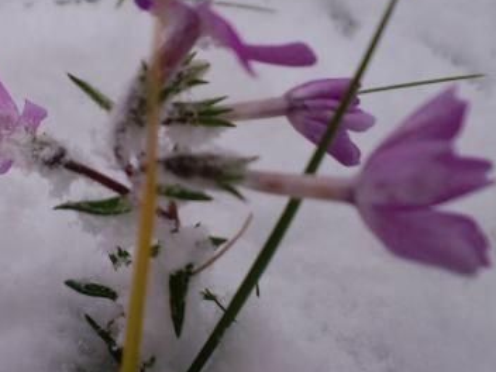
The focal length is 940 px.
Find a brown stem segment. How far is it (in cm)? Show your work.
Pixel: (114, 186)
Edges: (62, 162), (179, 220)
Apparent size = √((179 - 62)² + (220 - 162)²) = 131 px
Physical size ≈ 1.2 cm
Distance from the camera = focal length · physical size / apparent size = 940 · 1.2 / 131 = 8.6 cm
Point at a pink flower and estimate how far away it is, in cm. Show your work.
Pixel: (409, 190)
Edges: (245, 171), (491, 182)
Apparent size = √((491 - 245)² + (182 - 171)²) = 246 px
Physical size ≈ 1.8 cm
Distance from the camera = focal length · physical size / apparent size = 940 · 1.8 / 246 = 6.9 cm
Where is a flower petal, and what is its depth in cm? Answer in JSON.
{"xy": [430, 237], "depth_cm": 6.6}
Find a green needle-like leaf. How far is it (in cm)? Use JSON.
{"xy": [97, 206], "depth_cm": 8.0}
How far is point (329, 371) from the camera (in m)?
0.096
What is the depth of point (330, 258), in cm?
10.8
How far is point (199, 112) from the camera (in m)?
0.079
